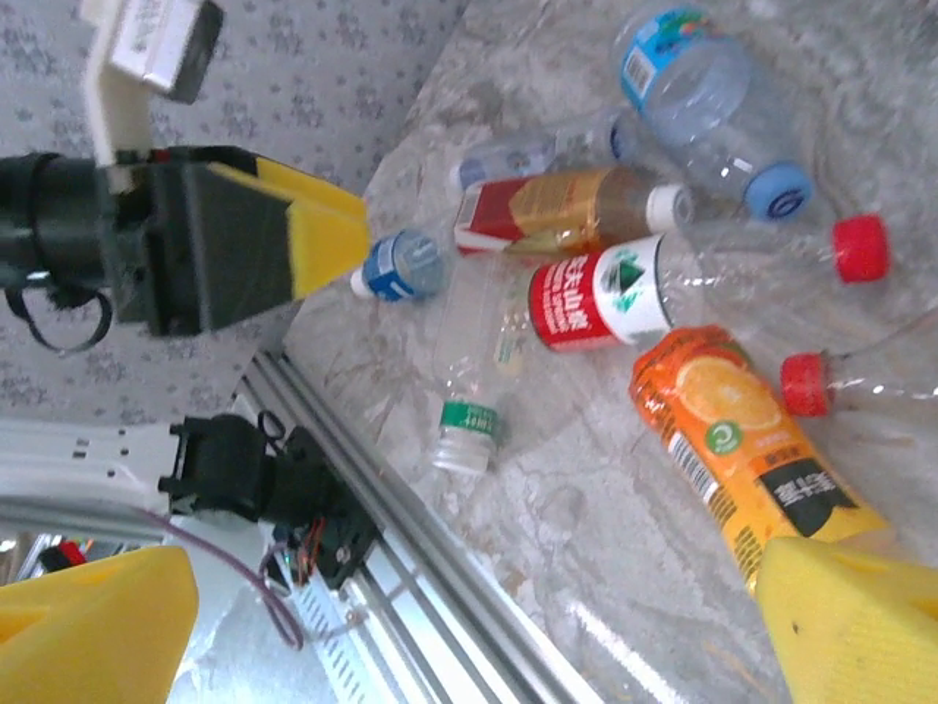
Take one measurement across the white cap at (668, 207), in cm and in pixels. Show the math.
Actual size ≈ 3.0 cm
Opposite edges: (644, 212), (692, 203)
Size in pixels = sqrt((692 - 644)^2 + (212 - 203)^2) = 49 px
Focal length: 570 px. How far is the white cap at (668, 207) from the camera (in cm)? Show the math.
Distance from the camera = focal length * actual size / size in pixels = 570 * 3.0 / 49 = 34.9 cm
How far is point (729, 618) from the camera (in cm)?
28.7
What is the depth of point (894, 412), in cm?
26.9
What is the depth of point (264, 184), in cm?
20.7
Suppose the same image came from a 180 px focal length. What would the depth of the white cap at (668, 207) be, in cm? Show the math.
Distance from the camera = focal length * actual size / size in pixels = 180 * 3.0 / 49 = 11.0 cm
